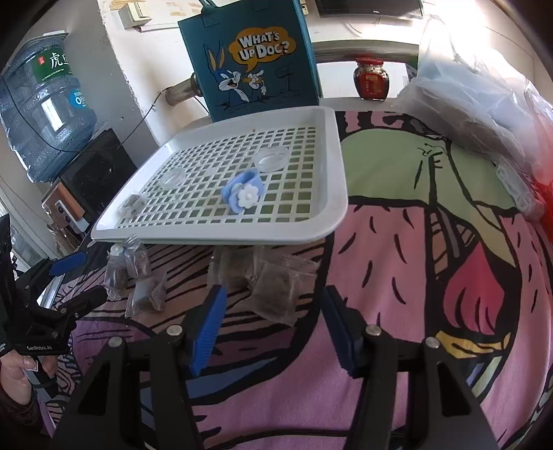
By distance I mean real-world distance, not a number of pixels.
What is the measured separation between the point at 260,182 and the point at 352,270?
0.11 m

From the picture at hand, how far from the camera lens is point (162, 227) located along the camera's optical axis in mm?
161

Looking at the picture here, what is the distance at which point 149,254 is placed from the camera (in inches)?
7.98

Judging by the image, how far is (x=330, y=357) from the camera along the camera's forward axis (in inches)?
4.15

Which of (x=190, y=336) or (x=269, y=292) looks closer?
(x=190, y=336)

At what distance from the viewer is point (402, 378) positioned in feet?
0.27

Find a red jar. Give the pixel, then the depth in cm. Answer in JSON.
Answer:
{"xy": [372, 79], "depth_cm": 32.6}

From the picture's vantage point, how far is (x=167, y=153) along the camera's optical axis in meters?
0.35

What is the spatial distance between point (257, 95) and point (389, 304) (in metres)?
0.45

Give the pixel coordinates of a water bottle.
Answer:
(45, 104)

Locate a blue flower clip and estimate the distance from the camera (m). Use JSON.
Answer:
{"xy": [243, 195], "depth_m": 0.176}

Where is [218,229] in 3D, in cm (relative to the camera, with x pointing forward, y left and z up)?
(14.3, 3.8, 0.3)

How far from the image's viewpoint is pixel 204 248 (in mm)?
188

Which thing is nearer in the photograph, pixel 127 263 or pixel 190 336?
pixel 190 336

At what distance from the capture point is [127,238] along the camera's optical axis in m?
0.17

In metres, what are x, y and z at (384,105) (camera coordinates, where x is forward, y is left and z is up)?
(0.341, -0.233, 0.269)

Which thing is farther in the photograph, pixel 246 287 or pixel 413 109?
pixel 413 109

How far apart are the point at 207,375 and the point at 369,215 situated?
174mm

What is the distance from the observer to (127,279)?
0.18m

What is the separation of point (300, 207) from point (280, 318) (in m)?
0.09

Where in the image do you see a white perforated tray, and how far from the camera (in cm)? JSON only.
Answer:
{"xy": [332, 194], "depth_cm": 14.0}
